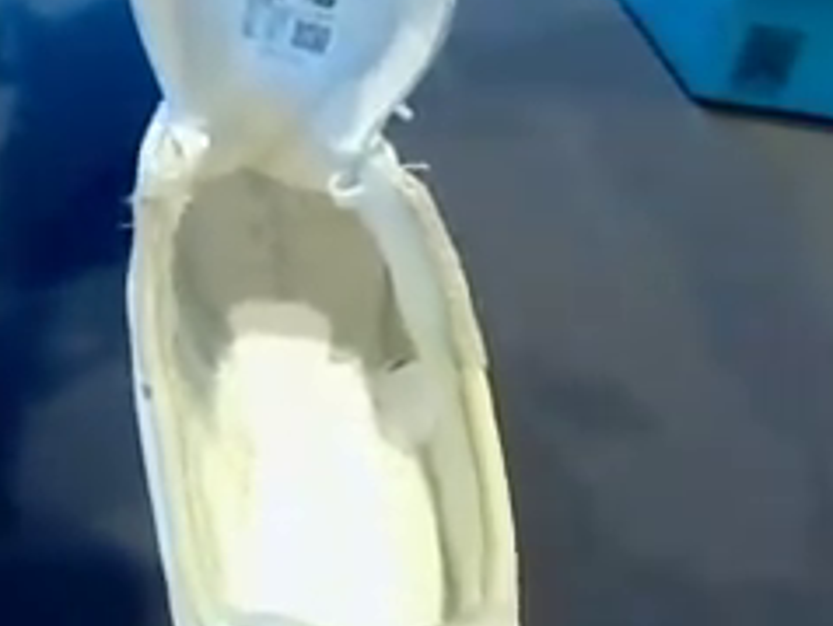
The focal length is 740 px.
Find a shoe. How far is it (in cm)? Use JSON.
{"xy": [327, 473], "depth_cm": 22.1}
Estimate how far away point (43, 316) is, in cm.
28.0
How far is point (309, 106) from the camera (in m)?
0.188
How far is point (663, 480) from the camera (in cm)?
24.4
